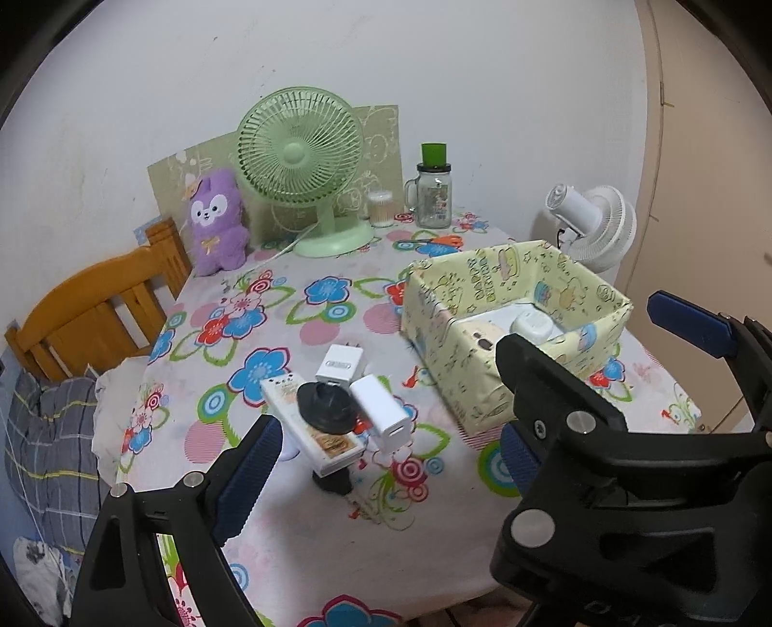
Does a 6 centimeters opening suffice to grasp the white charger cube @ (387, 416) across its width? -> yes
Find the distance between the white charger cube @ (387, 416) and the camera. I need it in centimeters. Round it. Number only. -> 23
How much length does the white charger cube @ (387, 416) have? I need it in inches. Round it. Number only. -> 3
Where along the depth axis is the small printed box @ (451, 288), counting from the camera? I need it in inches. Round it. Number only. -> 13
